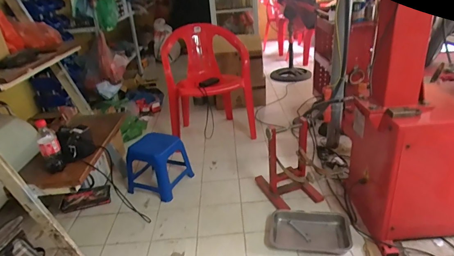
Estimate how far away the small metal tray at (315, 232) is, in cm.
132.9
